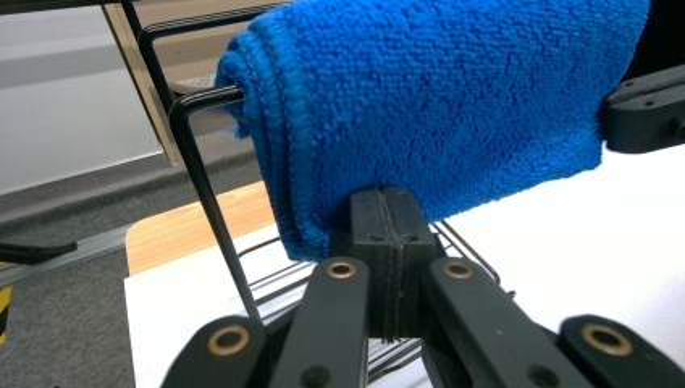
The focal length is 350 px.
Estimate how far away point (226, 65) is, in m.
0.106
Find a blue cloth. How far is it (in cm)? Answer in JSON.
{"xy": [428, 96], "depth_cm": 11.2}
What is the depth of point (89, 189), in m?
1.256
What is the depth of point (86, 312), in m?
0.946
